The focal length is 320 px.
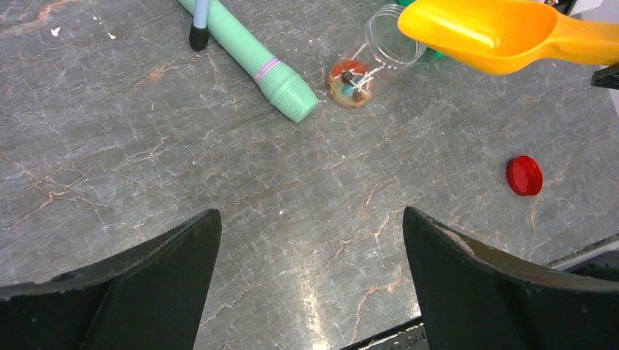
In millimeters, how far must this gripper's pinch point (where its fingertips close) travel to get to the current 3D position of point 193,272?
57

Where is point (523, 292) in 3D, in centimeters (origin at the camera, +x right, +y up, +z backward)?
(4.2, -2.4, -6.3)

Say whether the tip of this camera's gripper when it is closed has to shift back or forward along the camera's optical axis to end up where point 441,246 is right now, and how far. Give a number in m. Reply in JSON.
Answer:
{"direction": "back", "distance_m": 0.046}

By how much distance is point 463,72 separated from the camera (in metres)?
0.50

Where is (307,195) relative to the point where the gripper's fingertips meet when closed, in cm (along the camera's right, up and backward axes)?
(-0.6, -0.4, -21.7)

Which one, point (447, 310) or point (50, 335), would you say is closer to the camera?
point (50, 335)

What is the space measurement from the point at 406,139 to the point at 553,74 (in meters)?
0.38

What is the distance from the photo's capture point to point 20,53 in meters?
0.29

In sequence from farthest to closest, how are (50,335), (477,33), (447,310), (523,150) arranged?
1. (523,150)
2. (477,33)
3. (447,310)
4. (50,335)

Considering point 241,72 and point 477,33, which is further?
point 241,72

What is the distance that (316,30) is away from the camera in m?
0.42

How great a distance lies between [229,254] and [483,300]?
282mm

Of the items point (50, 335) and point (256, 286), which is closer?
point (50, 335)

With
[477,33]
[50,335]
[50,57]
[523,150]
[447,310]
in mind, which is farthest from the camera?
[523,150]

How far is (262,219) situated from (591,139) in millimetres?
634

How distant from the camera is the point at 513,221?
47.2 centimetres

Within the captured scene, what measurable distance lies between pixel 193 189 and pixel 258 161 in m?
0.07

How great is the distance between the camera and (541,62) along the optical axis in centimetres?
57.9

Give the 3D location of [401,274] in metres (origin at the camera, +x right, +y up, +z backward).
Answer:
(0.107, -0.122, -0.387)

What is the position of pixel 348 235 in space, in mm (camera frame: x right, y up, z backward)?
(40, -70, -374)

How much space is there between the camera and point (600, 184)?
1.856ft

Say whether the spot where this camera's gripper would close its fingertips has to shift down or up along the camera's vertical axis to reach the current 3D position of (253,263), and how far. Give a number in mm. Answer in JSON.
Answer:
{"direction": "down", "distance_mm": 73}

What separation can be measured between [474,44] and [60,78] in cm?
38.3

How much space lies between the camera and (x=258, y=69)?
0.34m

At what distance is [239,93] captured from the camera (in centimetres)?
36.2

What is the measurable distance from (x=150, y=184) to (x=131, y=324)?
0.26 m

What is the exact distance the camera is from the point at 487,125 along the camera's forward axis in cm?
49.4
